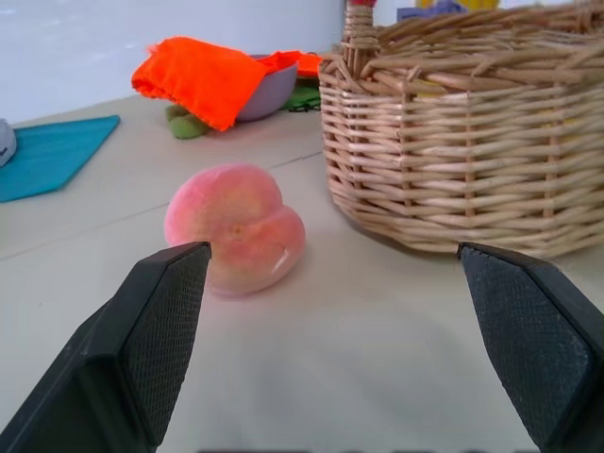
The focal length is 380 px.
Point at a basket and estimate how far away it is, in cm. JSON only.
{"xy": [464, 118], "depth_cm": 16.8}
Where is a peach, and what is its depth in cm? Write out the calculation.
Position in the image: (229, 207)
Opposite edges: (191, 178), (282, 276)
Size in pixels = √((282 - 191)² + (276 - 178)²) = 134 px
True size ≈ 7.2 cm
Distance from the camera = focal length · true size / size in pixels = 380 · 7.2 / 134 = 20.4 cm
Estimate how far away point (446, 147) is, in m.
0.178
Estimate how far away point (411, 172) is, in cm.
19.3
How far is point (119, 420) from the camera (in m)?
0.062
